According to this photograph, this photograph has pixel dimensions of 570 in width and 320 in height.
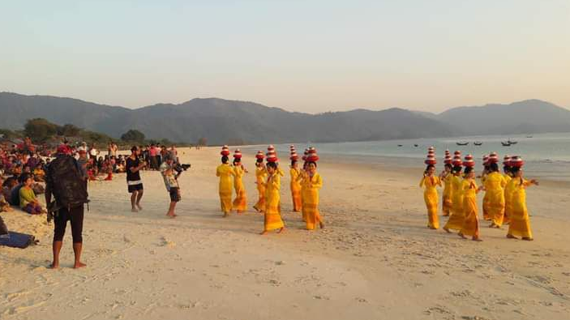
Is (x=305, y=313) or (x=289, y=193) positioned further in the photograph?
(x=289, y=193)

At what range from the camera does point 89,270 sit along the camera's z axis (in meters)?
5.90

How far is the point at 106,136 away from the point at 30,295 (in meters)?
69.6

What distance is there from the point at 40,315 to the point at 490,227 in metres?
8.90

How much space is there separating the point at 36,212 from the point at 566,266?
423 inches

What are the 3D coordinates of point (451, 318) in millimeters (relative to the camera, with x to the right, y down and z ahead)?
(1811, 1732, 4455)

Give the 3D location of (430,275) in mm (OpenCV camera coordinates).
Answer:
(2109, 1664, 5911)

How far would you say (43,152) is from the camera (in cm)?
2818

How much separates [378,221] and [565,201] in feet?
23.7

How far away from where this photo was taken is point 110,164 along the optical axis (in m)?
19.5

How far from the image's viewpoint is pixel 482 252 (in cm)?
730

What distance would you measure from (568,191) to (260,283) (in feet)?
48.2

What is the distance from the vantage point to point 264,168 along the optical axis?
10628 mm

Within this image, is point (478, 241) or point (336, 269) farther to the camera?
point (478, 241)

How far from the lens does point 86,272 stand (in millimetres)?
5826

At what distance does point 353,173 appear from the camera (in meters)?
25.2

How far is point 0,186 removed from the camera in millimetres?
11440

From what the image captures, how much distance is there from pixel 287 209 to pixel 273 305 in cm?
700

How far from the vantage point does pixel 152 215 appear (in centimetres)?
1045

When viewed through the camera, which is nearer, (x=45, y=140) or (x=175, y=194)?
(x=175, y=194)

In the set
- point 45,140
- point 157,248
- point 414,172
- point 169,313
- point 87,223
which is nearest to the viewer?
point 169,313

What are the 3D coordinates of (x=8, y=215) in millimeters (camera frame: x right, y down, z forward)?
(-6270, 1252, 9323)

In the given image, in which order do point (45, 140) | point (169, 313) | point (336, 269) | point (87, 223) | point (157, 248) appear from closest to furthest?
point (169, 313), point (336, 269), point (157, 248), point (87, 223), point (45, 140)
